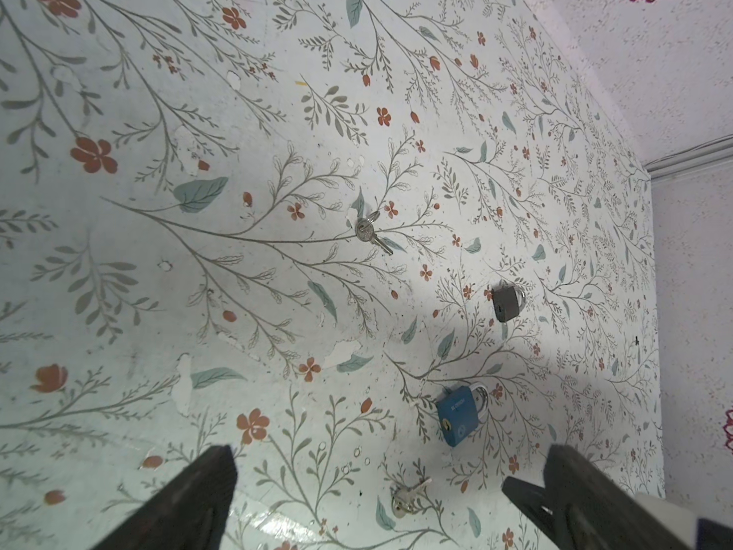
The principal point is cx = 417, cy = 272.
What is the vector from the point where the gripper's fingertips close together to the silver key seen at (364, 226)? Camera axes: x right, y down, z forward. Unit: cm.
(-2.1, -8.6, 17.8)

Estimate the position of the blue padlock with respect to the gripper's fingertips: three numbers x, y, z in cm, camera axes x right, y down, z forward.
(6.1, 6.8, 19.8)

